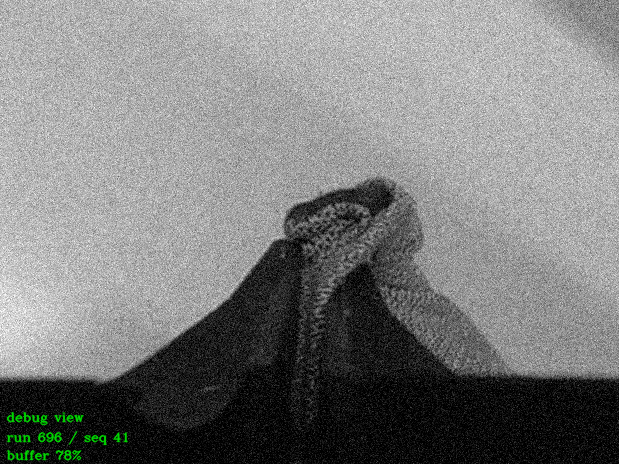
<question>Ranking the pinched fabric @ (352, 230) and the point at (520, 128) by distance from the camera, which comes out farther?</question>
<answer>It's the point at (520, 128).</answer>
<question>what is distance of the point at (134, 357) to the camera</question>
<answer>The camera is 0.415 m from the point at (134, 357).</answer>
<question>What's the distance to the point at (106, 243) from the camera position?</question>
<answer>The camera is 0.418 m from the point at (106, 243).</answer>
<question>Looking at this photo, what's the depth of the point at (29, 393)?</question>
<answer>Close to 0.035 m.</answer>
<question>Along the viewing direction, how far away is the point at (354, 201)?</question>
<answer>That's 0.145 m.</answer>
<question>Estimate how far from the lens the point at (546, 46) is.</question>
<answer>It's about 0.545 m away.</answer>
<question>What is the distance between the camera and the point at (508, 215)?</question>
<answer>About 0.512 m.</answer>
